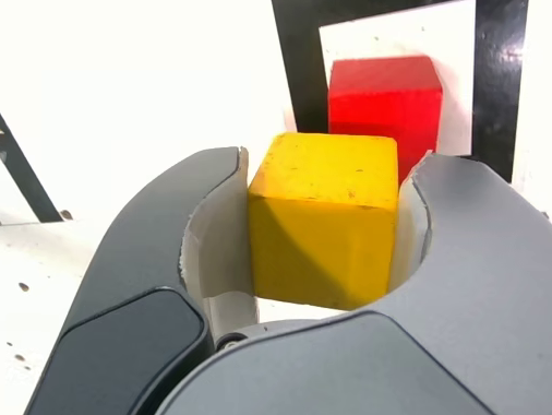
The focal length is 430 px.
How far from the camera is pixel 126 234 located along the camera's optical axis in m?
0.09

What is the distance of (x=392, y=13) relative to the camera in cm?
17.4

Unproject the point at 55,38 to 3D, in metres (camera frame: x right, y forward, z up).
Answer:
(-0.111, 0.203, 0.085)

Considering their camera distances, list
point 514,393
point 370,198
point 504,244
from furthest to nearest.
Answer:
point 370,198 → point 504,244 → point 514,393

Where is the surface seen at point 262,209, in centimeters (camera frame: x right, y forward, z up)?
(-0.4, 11.5, 0.0)

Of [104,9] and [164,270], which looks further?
[104,9]

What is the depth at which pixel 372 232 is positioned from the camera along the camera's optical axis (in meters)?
0.11

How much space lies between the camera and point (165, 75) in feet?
0.67

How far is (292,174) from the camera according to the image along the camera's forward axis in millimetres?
121

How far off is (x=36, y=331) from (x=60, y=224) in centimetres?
14.7

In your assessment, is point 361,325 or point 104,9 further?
point 104,9

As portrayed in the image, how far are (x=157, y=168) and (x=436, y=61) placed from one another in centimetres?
15.3

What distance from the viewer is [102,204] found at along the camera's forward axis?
26.4 cm

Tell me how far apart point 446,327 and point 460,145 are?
16.0 cm

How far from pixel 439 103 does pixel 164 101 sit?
0.431ft

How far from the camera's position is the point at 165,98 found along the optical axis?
21.3 cm

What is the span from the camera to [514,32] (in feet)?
0.56

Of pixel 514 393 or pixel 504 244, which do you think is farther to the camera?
pixel 504 244

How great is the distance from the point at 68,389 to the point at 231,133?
6.73 inches

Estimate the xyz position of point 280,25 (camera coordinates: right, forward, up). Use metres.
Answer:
(0.002, 0.183, 0.079)

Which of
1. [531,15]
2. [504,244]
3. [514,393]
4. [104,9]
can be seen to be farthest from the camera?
[104,9]

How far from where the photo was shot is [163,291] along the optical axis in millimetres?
73

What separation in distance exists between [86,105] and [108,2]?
0.06 meters
